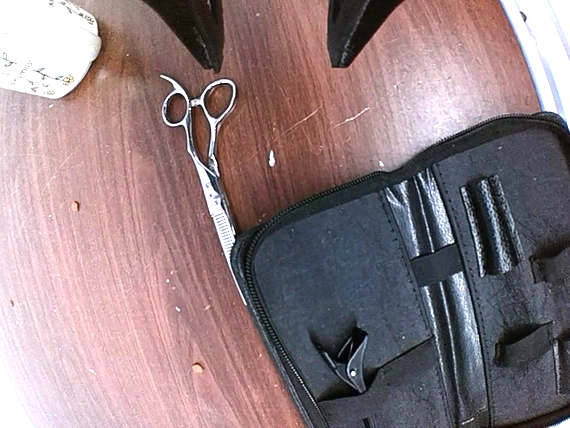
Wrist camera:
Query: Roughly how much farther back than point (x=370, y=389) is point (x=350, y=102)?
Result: 27 mm
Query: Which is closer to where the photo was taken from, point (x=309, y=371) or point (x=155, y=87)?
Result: Point (x=309, y=371)
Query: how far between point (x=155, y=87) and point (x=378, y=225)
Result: 177 mm
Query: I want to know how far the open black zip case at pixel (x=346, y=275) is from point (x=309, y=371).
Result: 55 mm
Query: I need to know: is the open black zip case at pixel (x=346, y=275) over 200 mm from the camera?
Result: No
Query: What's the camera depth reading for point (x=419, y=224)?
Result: 154 mm
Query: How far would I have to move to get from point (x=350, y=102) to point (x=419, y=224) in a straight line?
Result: 79 mm
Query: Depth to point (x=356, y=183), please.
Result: 146 mm
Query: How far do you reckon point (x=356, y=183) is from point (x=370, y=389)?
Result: 108 mm
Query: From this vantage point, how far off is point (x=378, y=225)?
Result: 156 mm
